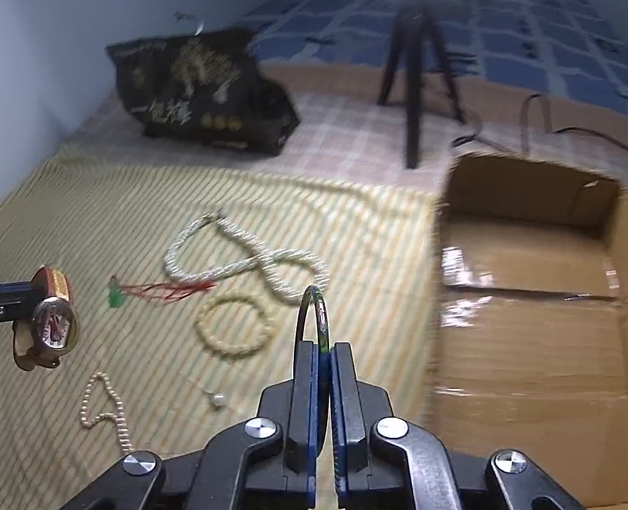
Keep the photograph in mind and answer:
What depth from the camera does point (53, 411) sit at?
0.257m

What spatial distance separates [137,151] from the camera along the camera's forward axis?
46.7 cm

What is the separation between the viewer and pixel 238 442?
72 millimetres

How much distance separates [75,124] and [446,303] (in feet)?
2.095

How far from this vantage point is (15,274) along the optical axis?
1.166 feet

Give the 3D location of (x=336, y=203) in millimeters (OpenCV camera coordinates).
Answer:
(21, -47, 352)

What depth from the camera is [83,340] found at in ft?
0.972

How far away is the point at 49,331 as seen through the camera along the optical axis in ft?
0.545

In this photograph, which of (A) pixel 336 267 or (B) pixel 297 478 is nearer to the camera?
(B) pixel 297 478

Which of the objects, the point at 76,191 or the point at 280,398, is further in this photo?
the point at 76,191

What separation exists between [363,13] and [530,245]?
0.711 meters

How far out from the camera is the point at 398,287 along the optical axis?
0.291 metres

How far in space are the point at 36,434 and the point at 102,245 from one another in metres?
0.206

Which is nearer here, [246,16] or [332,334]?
[332,334]

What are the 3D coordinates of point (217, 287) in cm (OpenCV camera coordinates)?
(-8.0, 2.7, 31.4)

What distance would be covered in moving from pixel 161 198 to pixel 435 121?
0.329m

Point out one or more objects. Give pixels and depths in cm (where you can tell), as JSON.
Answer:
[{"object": "pale bead bracelet", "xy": [232, 326]}, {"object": "thin dark bangle", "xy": [313, 316]}, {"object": "small pearl strand", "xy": [103, 407]}, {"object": "open cardboard box", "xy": [533, 316], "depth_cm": 25.2}]

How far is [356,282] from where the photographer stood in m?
0.300
